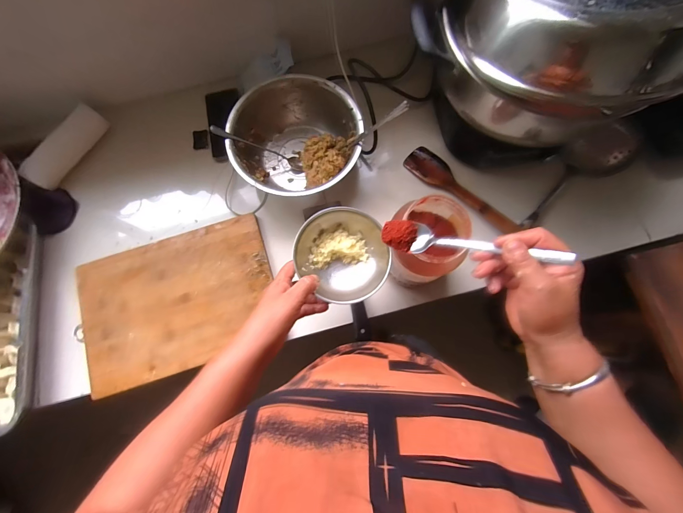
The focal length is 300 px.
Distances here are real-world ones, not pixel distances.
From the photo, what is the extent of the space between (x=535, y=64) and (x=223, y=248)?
57.9cm

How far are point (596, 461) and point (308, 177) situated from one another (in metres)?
0.546

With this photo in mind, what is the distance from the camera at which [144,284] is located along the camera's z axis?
0.561 metres

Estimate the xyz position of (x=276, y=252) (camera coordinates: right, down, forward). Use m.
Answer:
(-0.130, -0.009, 0.590)

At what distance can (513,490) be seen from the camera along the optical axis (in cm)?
18.0

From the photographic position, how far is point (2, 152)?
0.554 meters

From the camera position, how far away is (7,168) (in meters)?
0.552

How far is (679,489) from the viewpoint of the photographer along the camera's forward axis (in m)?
0.256

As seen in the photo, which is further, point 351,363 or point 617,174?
point 617,174

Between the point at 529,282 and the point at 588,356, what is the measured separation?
0.089 m

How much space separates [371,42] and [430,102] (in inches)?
6.95

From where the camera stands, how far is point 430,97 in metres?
0.652

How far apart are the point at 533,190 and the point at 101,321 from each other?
2.853 feet

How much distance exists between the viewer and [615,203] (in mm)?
605

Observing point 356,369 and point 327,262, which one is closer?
point 356,369

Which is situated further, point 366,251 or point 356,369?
point 366,251

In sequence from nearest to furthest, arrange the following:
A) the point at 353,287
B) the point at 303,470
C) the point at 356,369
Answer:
the point at 303,470 → the point at 356,369 → the point at 353,287

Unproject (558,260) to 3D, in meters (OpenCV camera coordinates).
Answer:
(0.209, 0.004, 0.286)

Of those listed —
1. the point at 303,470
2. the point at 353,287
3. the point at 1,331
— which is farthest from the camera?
the point at 1,331

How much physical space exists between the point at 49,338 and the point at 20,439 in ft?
4.095

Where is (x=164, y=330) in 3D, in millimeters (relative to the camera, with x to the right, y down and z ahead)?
(-329, 136, 549)

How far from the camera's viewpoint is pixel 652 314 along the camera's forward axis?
57.4cm

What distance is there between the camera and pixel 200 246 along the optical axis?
0.579 metres
